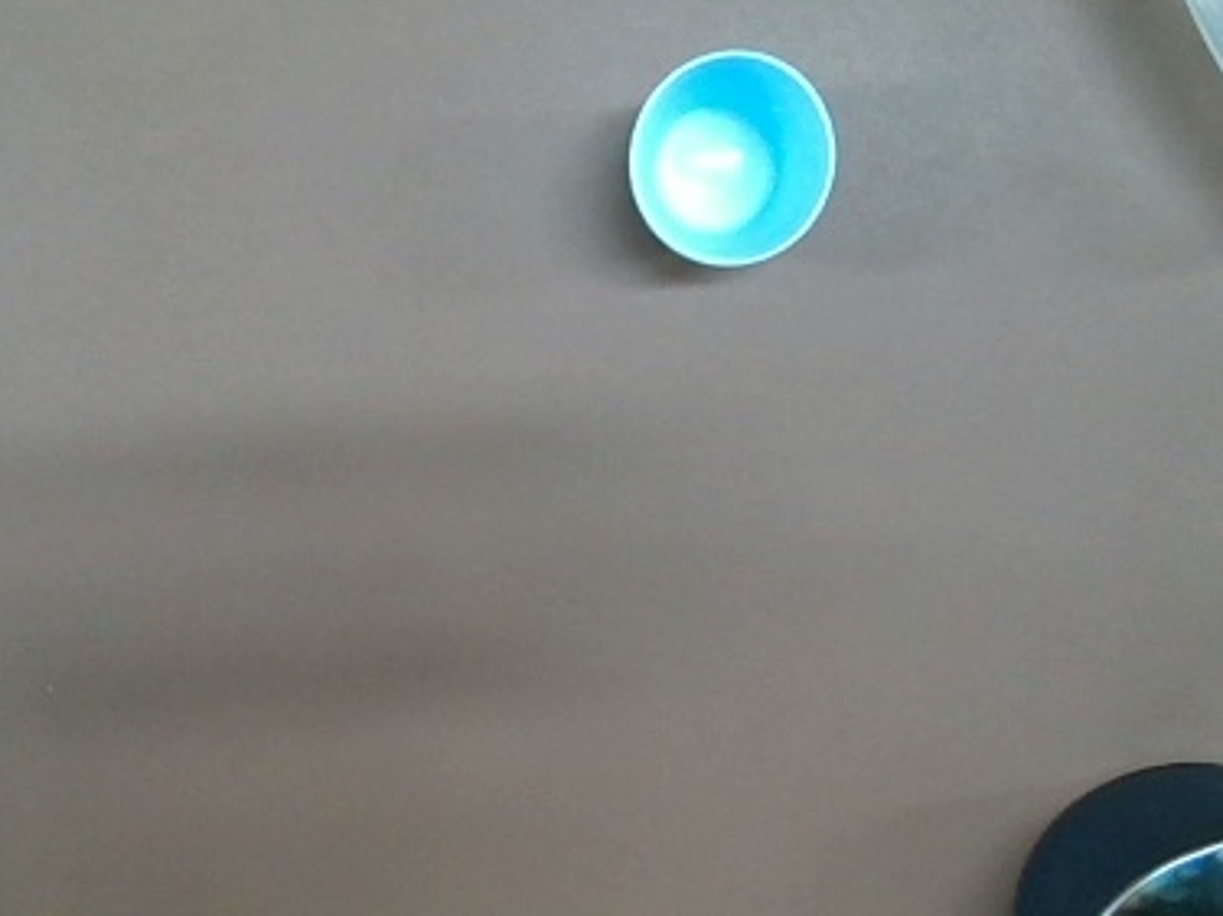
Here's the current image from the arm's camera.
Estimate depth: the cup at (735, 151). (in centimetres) 52.9 centimetres
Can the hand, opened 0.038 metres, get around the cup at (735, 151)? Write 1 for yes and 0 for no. 0
